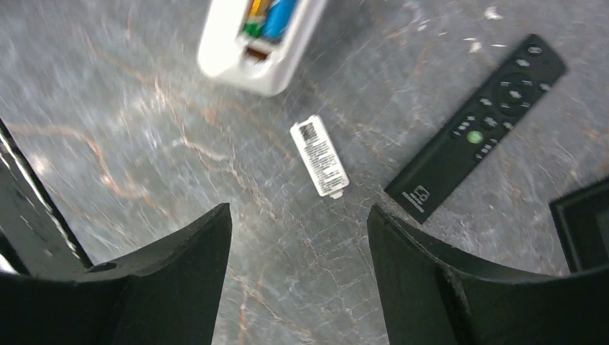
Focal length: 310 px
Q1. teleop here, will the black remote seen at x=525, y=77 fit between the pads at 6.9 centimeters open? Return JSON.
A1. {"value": true}

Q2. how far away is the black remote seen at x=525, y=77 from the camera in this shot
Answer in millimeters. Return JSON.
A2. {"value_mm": 214}

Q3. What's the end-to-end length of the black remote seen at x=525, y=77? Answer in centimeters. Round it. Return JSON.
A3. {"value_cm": 15}

